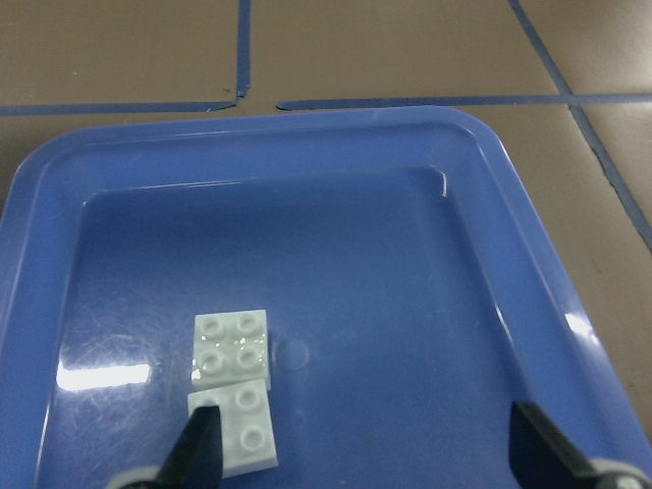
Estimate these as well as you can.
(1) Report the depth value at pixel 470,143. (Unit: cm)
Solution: 28 cm.
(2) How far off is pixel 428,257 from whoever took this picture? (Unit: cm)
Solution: 26 cm.
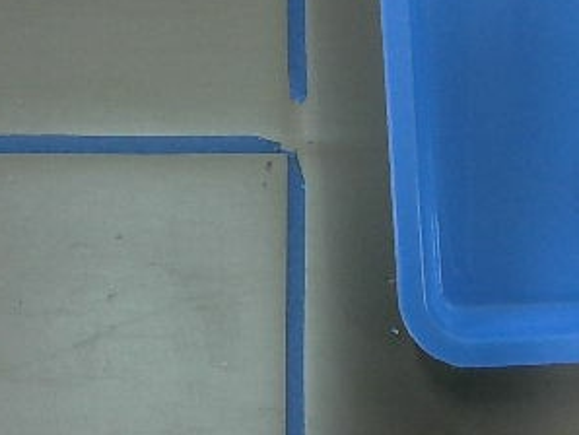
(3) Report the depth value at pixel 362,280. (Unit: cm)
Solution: 49 cm.
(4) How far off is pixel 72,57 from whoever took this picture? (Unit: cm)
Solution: 49 cm.
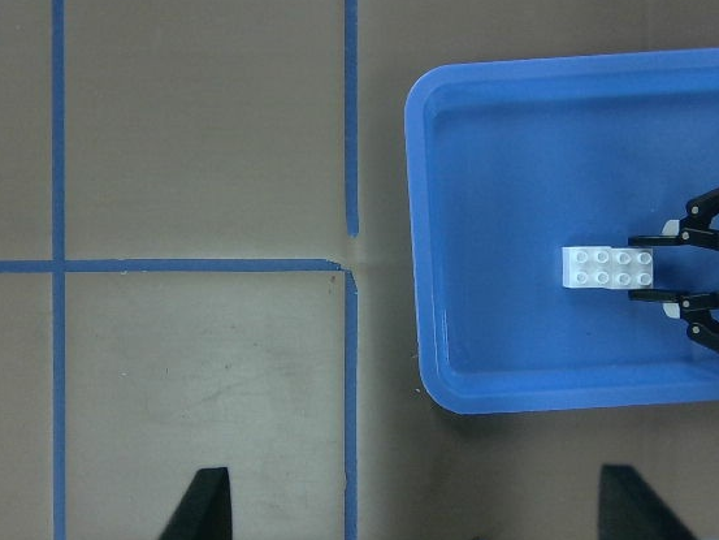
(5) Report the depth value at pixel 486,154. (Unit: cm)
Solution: 48 cm.
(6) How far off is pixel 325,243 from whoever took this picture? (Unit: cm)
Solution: 49 cm.
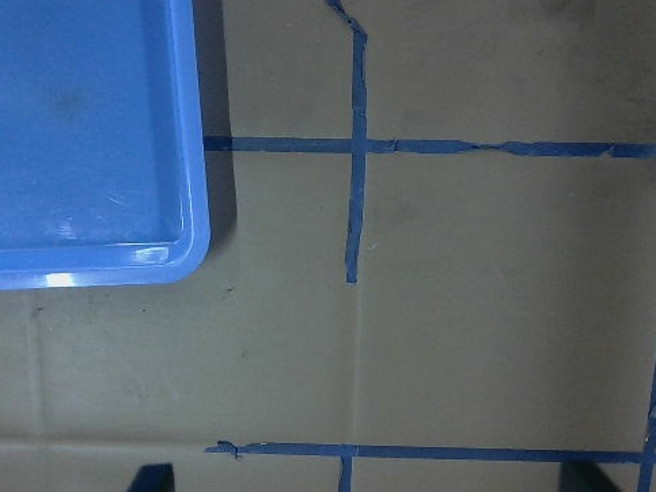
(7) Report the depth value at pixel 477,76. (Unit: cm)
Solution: 45 cm.
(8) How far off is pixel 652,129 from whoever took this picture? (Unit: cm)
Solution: 45 cm.
